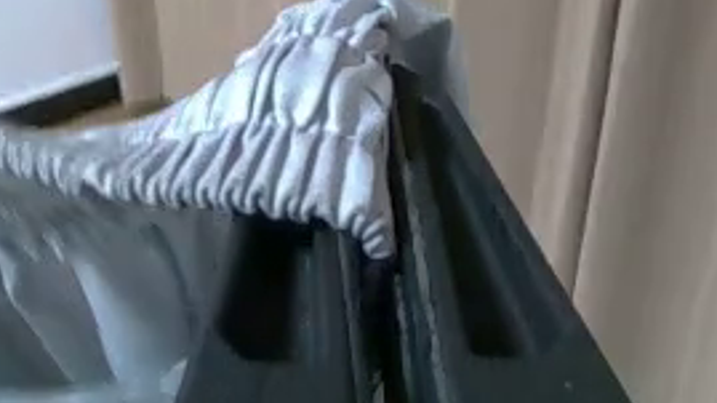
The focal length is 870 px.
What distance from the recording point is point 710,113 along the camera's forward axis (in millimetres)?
875

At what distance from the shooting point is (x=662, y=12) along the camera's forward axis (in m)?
0.812

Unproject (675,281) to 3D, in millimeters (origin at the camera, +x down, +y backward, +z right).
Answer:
(86, -1004, 348)

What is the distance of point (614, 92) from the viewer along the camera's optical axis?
2.867 ft

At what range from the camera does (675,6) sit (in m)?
0.809

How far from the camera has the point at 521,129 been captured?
3.346 feet

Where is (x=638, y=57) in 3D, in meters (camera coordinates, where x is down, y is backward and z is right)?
(-0.138, -0.839, 0.263)

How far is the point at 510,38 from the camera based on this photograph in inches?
37.25

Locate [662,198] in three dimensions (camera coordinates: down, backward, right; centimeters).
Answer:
(-0.5, -93.9, 31.4)

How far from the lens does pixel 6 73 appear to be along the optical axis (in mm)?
1992

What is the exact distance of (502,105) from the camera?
3.281 feet

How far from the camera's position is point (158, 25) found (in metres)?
1.518
